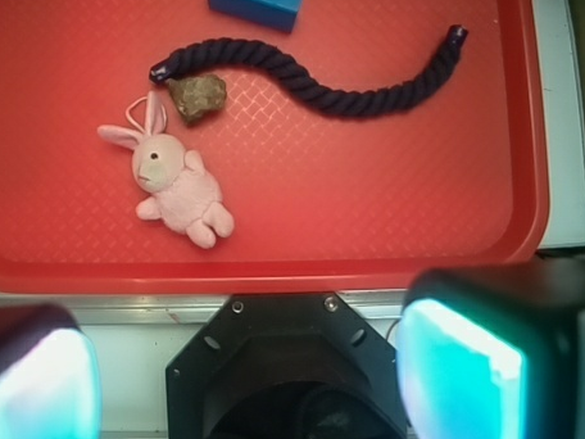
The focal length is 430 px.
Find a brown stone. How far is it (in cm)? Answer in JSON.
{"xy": [196, 98], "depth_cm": 26.7}
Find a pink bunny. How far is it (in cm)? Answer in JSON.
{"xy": [173, 176], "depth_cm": 25.4}
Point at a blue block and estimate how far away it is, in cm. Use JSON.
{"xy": [253, 0], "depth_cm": 26.6}
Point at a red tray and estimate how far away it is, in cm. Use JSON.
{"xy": [245, 276], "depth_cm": 26.7}
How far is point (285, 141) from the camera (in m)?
0.288
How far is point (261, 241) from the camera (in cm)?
28.3
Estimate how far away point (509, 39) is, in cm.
29.1
